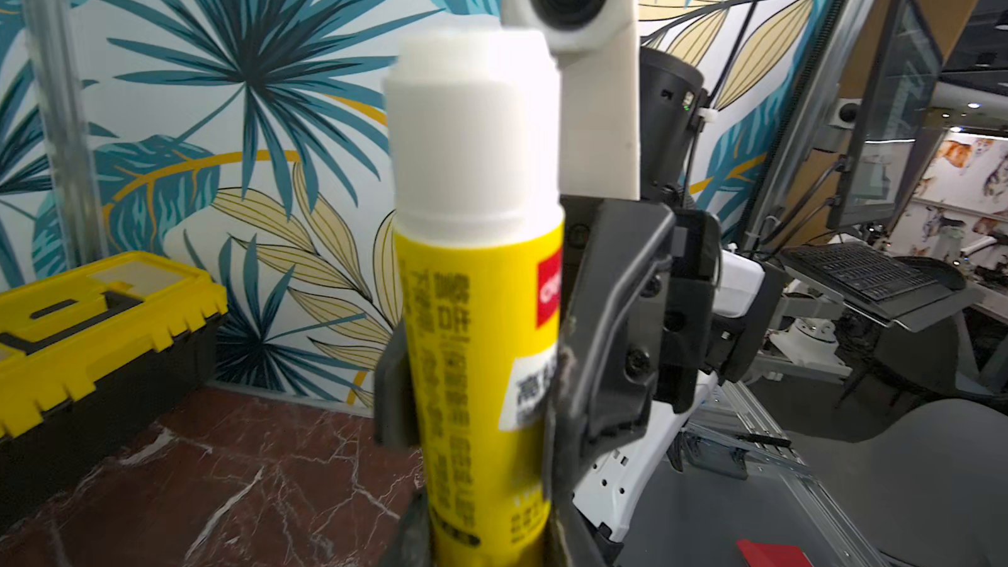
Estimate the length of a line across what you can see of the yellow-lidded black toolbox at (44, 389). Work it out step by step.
True span ≈ 22.9 cm
Endpoints: (12, 289), (75, 482)
Apparent span = √((75 − 12)² + (482 − 289)²) = 203 px
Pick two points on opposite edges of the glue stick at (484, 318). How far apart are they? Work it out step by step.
True span ≈ 2.2 cm
Endpoints: (406, 323), (558, 314)
Apparent span = √((558 − 406)² + (323 − 314)²) = 152 px
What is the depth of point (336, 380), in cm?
77.5
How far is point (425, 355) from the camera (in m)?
0.061
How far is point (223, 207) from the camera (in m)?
0.659
